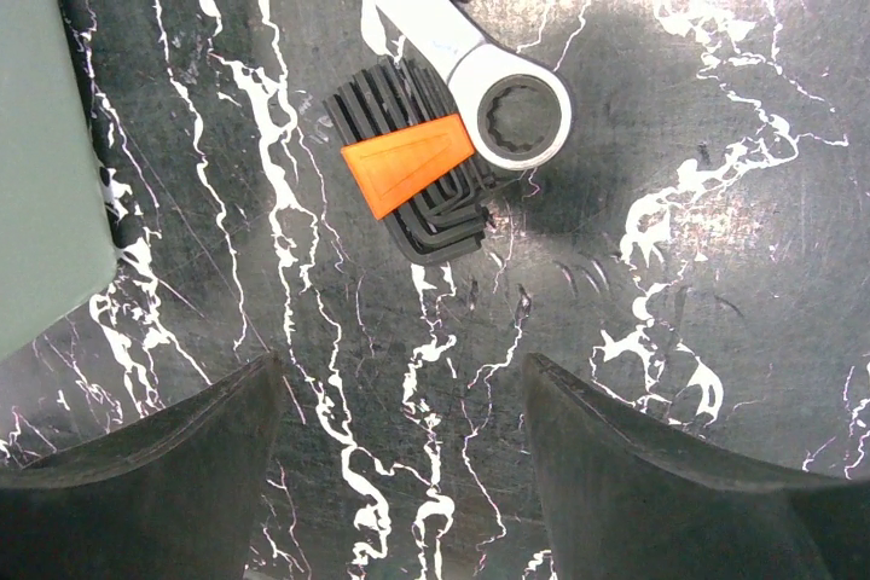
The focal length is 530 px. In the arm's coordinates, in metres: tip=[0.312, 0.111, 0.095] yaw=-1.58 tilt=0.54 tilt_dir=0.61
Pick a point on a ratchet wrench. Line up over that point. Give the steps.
Ratchet wrench: at (482, 71)
Where the gripper would land: (464, 261)
Offset right in the picture ≈ 0.005 m
Offset up in the picture ≈ 0.074 m
Picture right, in the arm's axes = (cos(yaw), sin(yaw)) = (cos(-1.58), sin(-1.58)) = (-0.009, -1.000)
Picture up, in the arm's axes = (-sin(yaw), cos(yaw)) = (1.000, -0.009)
Move = offset right · picture right + offset up · picture up = 0.005 · (-0.009, -1.000) + 0.074 · (1.000, -0.009) = (0.074, -0.006) m
New position = tip + move = (0.312, 0.111) + (0.074, -0.006) = (0.386, 0.105) m
Distance to move = √(0.074² + (-0.006)²) = 0.074 m
Lined up already (within 0.02 m)? 0.074 ≥ 0.02, so no
